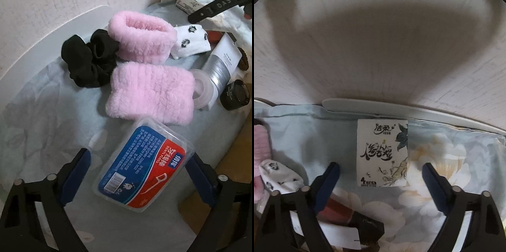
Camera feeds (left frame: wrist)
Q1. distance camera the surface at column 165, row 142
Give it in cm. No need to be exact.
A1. Depth: 9 cm.

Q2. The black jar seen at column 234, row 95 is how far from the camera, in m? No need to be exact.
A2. Its depth is about 0.12 m.

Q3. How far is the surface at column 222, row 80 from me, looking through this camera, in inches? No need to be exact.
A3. Approximately 5 in.

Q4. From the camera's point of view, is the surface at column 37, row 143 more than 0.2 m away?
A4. no

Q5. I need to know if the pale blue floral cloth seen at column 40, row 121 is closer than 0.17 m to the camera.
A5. yes

